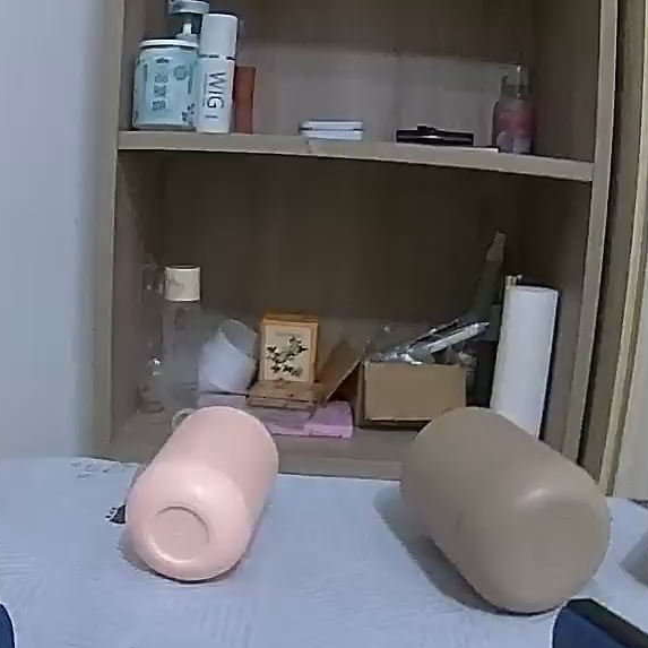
> How wide does the hand have to open to take the pink cup? (in inches) Round it.
Approximately 2 inches.
> How far does the camera sit from the pink cup? (in inches) Round it.
Approximately 15 inches.
